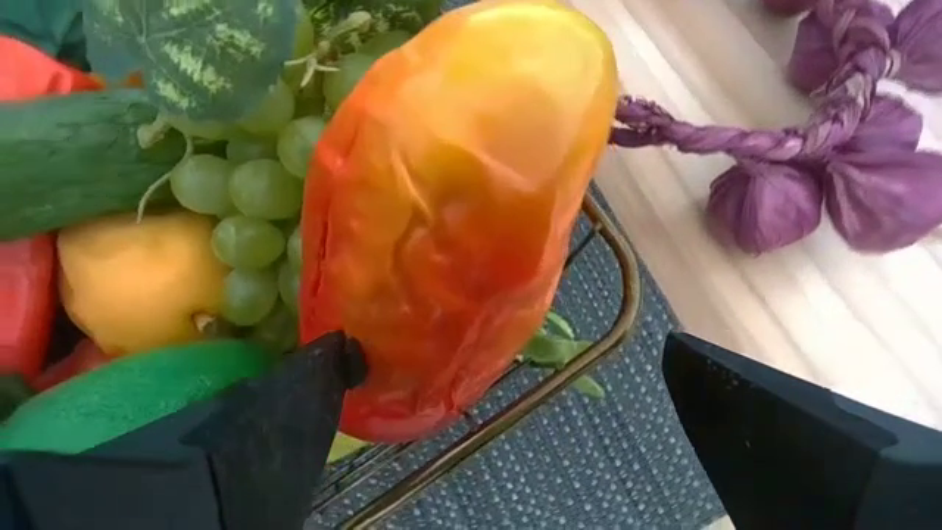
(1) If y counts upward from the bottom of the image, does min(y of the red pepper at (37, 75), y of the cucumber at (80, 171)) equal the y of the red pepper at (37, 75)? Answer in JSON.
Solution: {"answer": "no"}
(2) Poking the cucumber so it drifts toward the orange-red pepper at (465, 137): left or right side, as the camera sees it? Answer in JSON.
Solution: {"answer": "left"}
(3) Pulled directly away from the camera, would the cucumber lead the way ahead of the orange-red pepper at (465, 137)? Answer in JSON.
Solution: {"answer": "yes"}
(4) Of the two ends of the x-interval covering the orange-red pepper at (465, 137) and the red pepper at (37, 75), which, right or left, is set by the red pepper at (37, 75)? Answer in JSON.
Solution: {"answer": "left"}
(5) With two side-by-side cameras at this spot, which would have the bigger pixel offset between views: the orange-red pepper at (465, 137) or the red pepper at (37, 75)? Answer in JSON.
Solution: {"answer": "the orange-red pepper"}
